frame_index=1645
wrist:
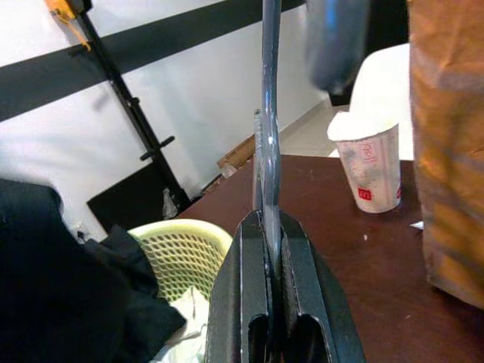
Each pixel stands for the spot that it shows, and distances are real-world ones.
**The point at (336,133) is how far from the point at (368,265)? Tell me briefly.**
About 7 inches.

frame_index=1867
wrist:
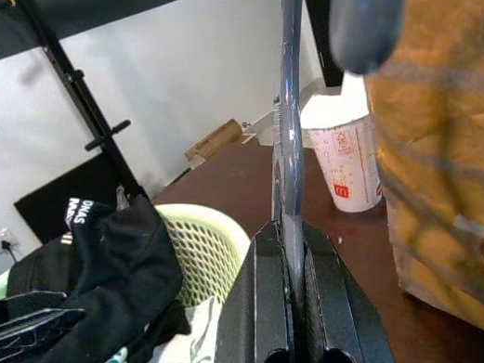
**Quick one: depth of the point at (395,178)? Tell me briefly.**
About 9 inches from the camera.

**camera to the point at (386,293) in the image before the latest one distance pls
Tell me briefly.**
Around 12 inches.

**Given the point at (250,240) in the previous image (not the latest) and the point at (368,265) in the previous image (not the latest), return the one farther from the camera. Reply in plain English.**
Looks like the point at (368,265) in the previous image (not the latest).

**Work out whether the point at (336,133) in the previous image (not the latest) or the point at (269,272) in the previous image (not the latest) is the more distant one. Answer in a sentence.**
It's the point at (336,133) in the previous image (not the latest).

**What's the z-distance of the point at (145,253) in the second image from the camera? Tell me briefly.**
Estimated at 16 inches.

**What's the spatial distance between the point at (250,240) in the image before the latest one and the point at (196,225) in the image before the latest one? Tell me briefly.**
Approximately 13 inches.

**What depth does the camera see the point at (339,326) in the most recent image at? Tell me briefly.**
Close to 3 inches.

